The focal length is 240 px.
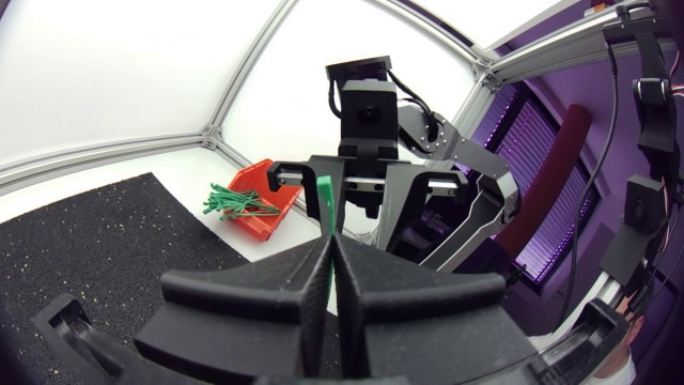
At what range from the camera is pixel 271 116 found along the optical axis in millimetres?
801

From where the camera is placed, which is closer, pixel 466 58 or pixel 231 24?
pixel 231 24

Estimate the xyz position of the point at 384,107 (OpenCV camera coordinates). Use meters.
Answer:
(0.040, -0.051, 0.177)

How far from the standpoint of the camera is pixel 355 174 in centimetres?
19.0

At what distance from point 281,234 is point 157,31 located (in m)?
0.617

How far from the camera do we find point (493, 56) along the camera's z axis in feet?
1.838

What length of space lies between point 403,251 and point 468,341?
1411mm

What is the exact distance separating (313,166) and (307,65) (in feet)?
2.196

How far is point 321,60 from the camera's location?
0.739 m

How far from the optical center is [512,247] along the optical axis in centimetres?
180.5

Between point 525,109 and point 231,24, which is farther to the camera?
point 525,109

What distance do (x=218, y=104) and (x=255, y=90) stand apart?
0.151m

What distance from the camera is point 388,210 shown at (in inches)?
5.70

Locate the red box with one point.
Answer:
(271,222)

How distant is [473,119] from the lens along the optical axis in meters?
0.671

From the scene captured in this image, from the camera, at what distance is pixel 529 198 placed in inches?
70.24

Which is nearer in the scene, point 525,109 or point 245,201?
point 245,201

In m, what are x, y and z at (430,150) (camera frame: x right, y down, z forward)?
(0.113, -0.028, 0.261)
